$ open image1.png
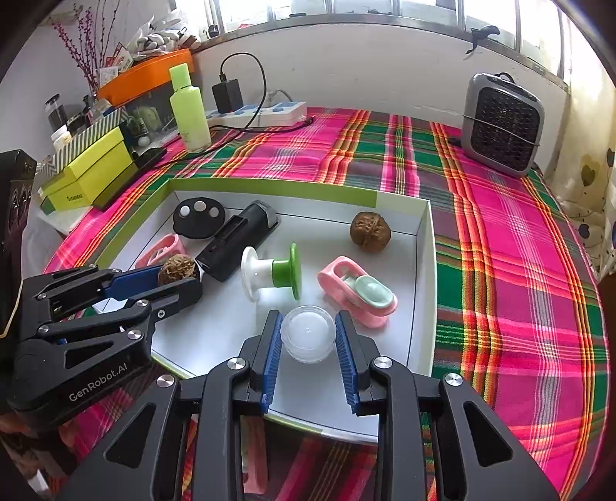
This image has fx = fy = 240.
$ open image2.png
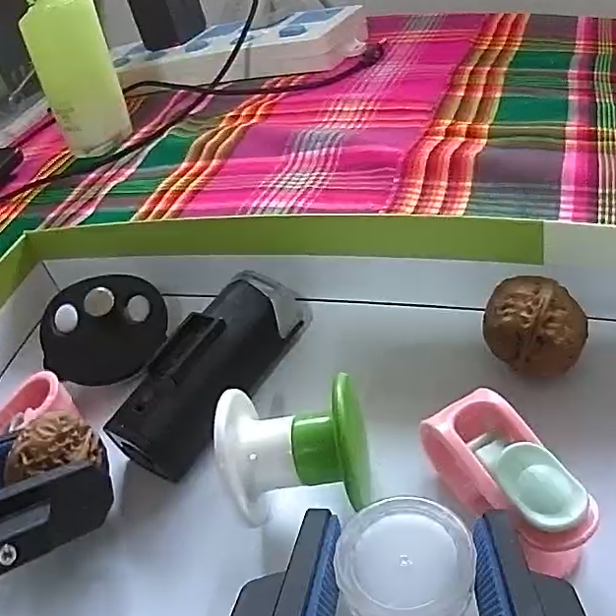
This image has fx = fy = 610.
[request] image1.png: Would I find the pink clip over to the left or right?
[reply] left
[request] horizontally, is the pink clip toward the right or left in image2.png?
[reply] right
